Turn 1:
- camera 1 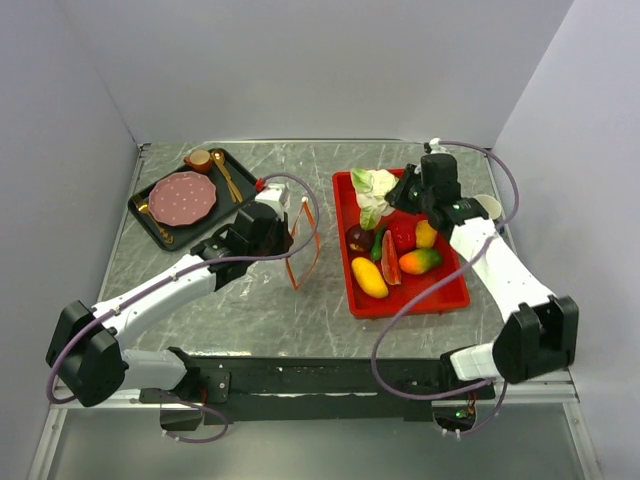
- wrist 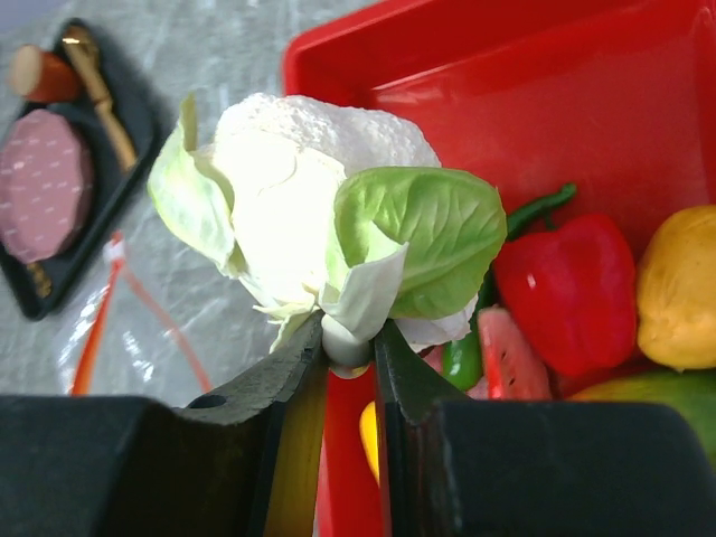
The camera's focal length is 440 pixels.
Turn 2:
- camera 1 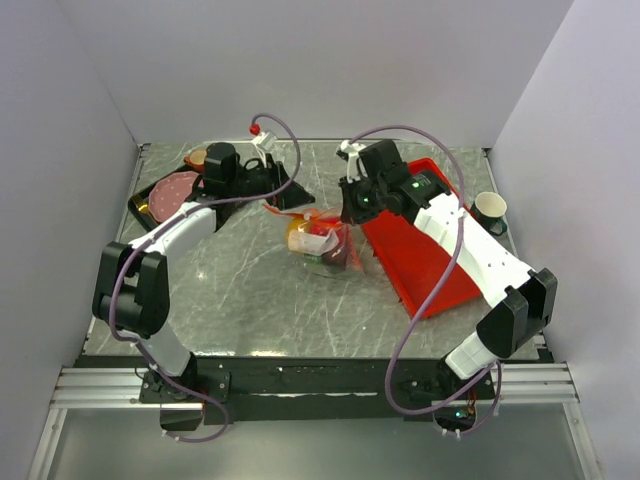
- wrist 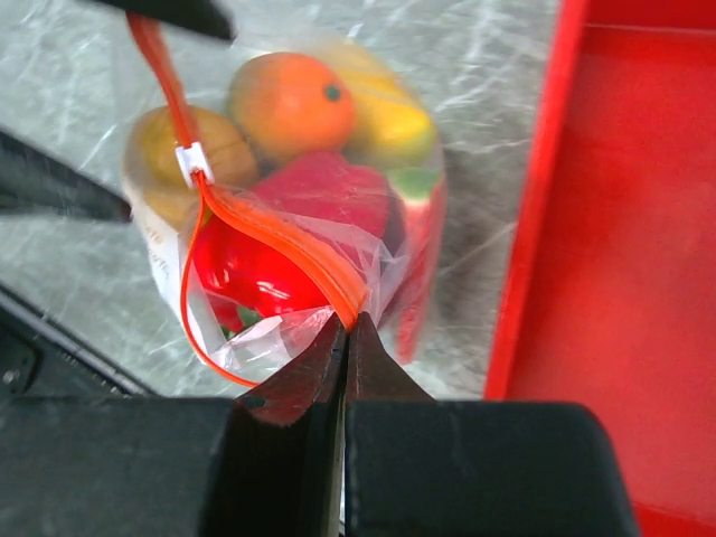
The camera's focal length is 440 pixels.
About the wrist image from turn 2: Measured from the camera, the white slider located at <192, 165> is 15.4 cm away.
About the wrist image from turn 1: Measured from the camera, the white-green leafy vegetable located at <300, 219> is 12.5 cm away.
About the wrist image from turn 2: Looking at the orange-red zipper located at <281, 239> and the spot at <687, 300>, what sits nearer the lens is the orange-red zipper located at <281, 239>.
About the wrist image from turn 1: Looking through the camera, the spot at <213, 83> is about 46.1 cm away.
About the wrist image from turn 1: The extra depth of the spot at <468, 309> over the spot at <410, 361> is 4.7 cm.
